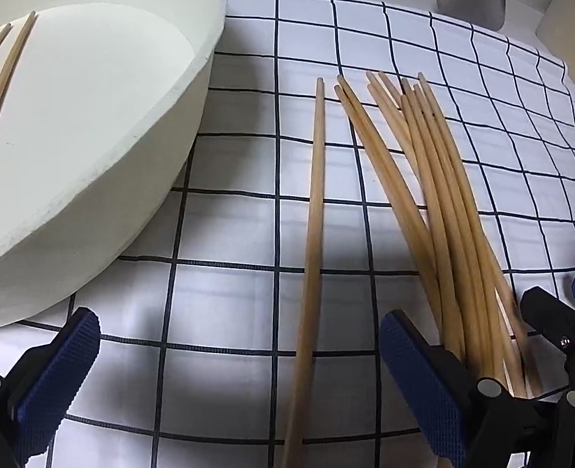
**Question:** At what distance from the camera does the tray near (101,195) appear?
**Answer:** 9cm.

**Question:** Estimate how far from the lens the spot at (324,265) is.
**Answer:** 17cm.

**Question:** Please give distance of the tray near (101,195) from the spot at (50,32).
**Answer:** 21cm.

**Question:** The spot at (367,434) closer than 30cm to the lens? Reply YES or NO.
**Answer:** YES.

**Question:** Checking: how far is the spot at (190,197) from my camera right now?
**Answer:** 17cm.

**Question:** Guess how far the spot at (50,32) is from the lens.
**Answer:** 19cm.

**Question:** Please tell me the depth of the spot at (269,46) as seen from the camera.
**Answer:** 24cm.

